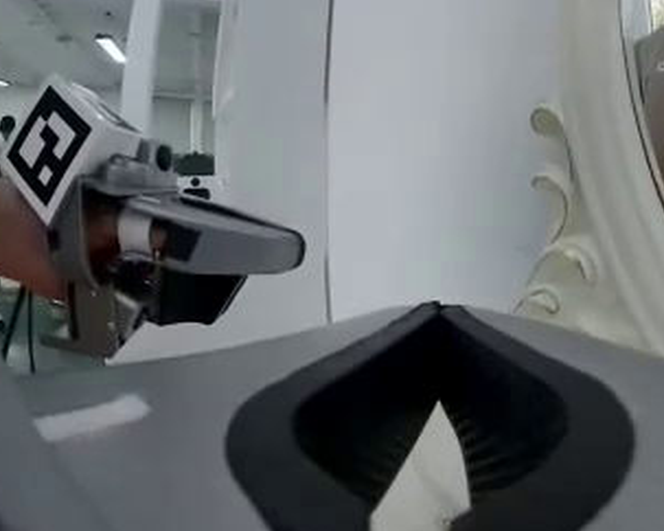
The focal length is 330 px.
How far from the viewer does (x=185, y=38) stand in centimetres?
292.1

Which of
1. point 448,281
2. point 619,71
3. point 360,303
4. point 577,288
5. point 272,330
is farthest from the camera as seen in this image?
point 272,330

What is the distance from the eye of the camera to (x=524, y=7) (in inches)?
9.44

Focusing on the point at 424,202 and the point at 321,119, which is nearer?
the point at 424,202

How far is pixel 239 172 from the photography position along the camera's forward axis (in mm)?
840

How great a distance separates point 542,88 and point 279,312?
0.883 m

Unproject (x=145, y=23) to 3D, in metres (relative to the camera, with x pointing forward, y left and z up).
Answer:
(2.528, 1.899, 2.001)

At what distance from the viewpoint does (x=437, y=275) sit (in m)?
0.517

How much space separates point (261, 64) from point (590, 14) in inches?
31.01

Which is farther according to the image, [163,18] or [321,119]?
[163,18]

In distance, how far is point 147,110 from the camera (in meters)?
2.810

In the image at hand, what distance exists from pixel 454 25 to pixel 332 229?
2.082 feet

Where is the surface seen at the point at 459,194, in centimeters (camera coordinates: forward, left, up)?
(42.6, -17.1, 9.2)

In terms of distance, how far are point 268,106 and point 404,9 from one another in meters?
0.453

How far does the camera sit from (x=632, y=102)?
0.153 m

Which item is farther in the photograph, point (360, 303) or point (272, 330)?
point (272, 330)

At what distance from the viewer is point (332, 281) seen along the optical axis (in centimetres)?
98.5

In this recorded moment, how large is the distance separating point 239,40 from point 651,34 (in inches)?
33.66

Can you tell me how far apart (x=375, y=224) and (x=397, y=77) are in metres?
0.295

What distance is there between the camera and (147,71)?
2.703 m

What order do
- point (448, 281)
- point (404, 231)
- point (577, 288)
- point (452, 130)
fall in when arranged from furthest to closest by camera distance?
1. point (404, 231)
2. point (448, 281)
3. point (452, 130)
4. point (577, 288)

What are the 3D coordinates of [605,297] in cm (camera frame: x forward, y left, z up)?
(21.4, -20.9, -4.1)

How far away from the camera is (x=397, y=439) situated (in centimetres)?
10.1
